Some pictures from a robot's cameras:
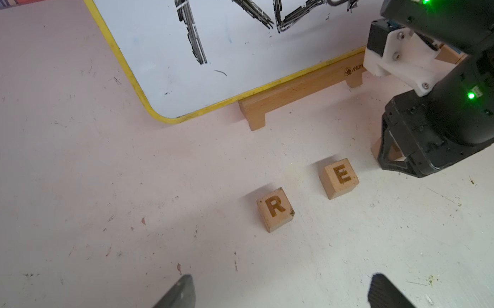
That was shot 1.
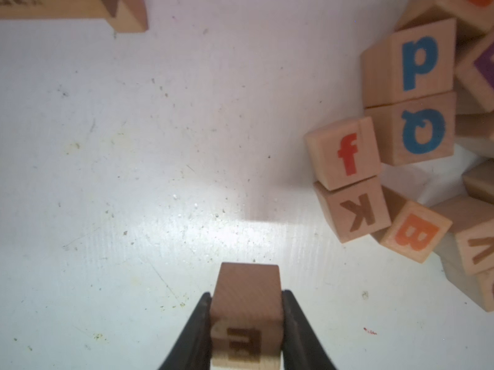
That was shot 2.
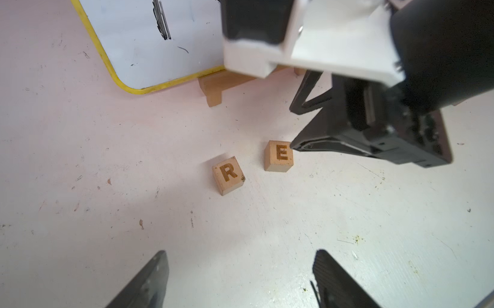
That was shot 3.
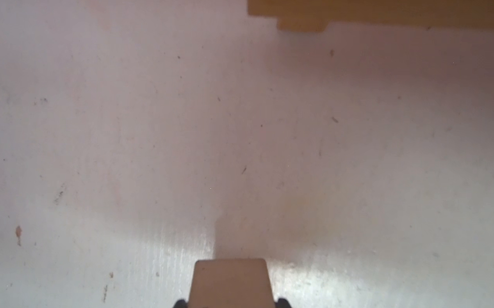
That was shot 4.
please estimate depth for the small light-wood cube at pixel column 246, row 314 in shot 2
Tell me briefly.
3 inches, roughly.
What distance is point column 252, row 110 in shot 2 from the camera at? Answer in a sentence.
I'd estimate 5 inches.
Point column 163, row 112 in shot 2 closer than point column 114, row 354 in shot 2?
Yes
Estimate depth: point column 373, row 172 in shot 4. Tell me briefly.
Maybe 4 inches.
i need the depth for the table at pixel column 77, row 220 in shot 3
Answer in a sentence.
I'd say 9 inches.
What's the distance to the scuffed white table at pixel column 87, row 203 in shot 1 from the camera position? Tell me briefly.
Close to 11 inches.
